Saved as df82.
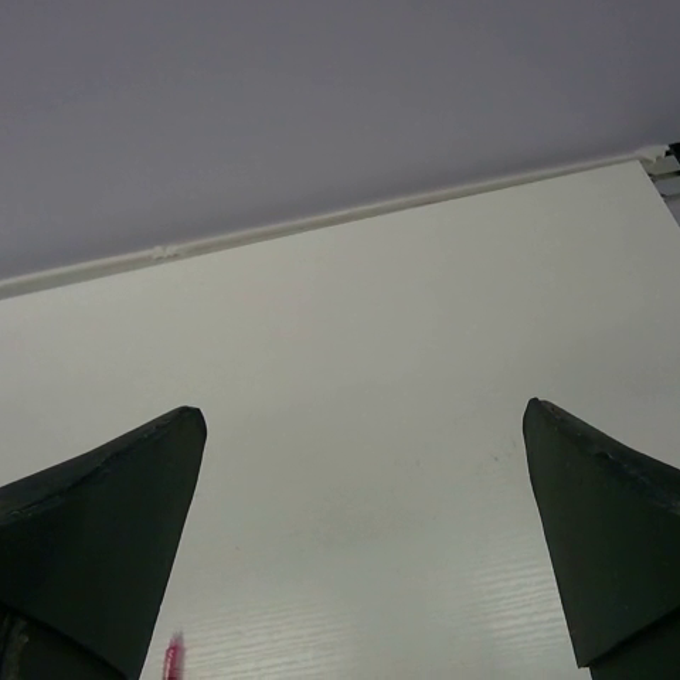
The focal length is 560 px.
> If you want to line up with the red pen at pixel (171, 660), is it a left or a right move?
Left
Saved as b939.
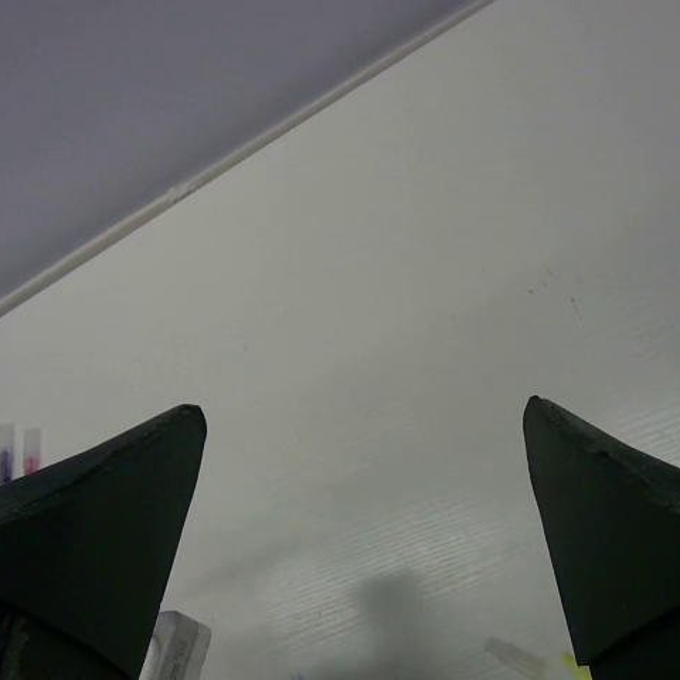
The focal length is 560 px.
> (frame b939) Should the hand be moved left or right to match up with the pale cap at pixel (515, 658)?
Right
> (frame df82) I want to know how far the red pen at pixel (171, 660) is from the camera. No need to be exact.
0.37 m
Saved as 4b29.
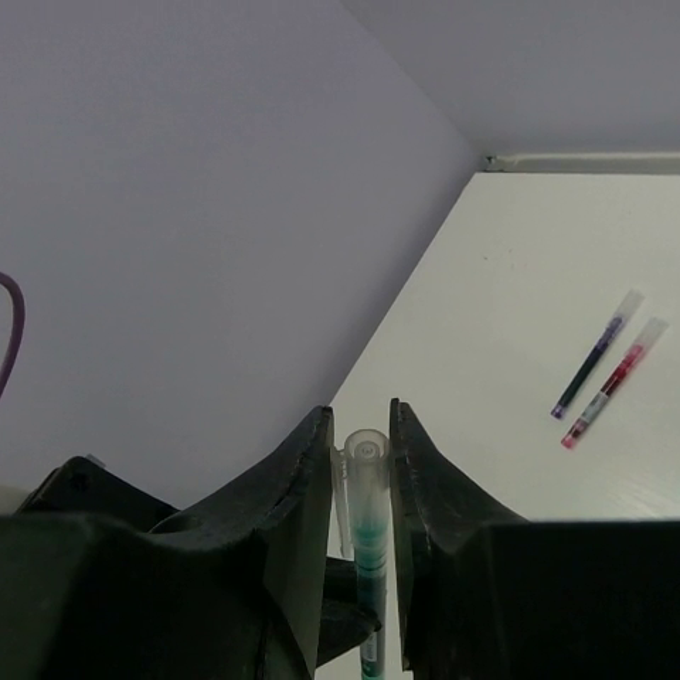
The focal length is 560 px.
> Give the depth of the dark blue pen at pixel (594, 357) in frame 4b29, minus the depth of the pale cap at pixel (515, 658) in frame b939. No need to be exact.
0.20 m
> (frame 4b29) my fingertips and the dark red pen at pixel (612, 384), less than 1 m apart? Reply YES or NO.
YES
